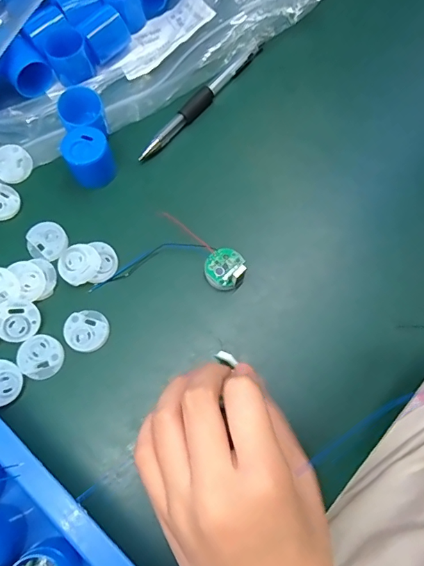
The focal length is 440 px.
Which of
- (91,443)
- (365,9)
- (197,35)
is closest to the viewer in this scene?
(91,443)

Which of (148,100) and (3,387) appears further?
(148,100)

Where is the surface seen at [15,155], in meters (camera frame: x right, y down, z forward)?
(-0.136, -0.089, 0.303)

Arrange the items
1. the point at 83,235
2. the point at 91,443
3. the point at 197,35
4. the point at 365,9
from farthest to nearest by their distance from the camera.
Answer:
the point at 365,9 → the point at 197,35 → the point at 83,235 → the point at 91,443

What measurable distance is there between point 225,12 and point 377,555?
44.9 cm

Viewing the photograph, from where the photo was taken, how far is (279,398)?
25.5cm

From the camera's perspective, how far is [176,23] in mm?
339

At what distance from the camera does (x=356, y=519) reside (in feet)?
1.31

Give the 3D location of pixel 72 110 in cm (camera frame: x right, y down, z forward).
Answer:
(-9.4, -11.5, 29.3)

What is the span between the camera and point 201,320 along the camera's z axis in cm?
26.9

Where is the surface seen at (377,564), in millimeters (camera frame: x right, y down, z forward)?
(137, 233, 361)

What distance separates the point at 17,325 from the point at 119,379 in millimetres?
70

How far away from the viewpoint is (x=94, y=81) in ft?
1.03

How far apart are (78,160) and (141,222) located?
55 millimetres

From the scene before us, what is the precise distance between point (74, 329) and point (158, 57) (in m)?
0.21

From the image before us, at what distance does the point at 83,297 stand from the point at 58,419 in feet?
0.24

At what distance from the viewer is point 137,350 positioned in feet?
0.87

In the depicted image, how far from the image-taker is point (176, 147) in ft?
1.02

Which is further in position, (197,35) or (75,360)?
(197,35)

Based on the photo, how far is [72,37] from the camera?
315mm

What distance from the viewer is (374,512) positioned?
0.40 meters

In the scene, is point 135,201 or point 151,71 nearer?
point 135,201

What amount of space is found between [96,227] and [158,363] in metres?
0.10
